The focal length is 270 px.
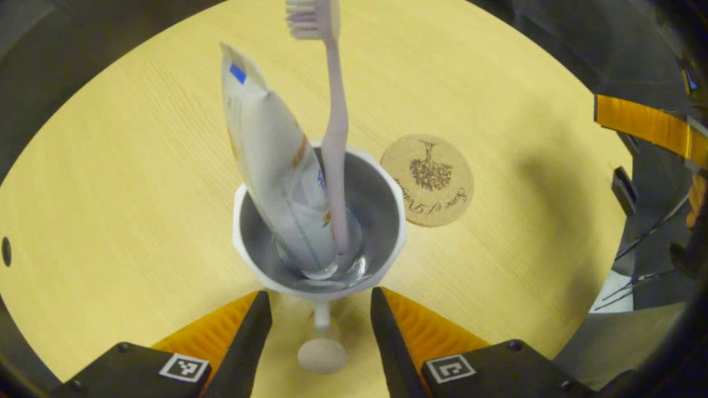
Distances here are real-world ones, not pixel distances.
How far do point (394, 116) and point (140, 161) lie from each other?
283 millimetres

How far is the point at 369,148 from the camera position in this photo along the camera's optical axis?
25.0cm

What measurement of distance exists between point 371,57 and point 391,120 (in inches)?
4.37

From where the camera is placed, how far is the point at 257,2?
30.9cm

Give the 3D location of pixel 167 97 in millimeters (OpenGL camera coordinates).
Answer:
(-226, 140, -240)

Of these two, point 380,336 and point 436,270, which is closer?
point 380,336

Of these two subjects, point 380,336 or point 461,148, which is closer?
point 380,336

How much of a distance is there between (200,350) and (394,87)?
1.027 ft

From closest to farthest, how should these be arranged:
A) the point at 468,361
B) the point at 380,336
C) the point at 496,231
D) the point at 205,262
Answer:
the point at 468,361 < the point at 380,336 < the point at 205,262 < the point at 496,231

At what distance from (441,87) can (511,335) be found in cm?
33.9

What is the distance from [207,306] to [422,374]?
0.195 meters

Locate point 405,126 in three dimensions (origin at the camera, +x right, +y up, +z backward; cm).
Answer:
(5.5, 8.4, -26.2)

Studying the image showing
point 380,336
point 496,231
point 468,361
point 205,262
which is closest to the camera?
point 468,361

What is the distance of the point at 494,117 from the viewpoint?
285mm

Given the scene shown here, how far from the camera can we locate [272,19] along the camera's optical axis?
293mm

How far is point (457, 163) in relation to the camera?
0.254 m

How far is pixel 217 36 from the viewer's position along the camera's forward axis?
0.904ft

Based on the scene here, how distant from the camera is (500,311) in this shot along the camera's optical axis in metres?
0.224

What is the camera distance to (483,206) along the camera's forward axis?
0.826 ft

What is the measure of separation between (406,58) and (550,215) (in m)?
0.289

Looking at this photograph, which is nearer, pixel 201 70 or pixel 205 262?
pixel 205 262

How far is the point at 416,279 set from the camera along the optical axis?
8.85 inches

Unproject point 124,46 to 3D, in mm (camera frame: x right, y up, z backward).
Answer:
(-403, 307, -253)
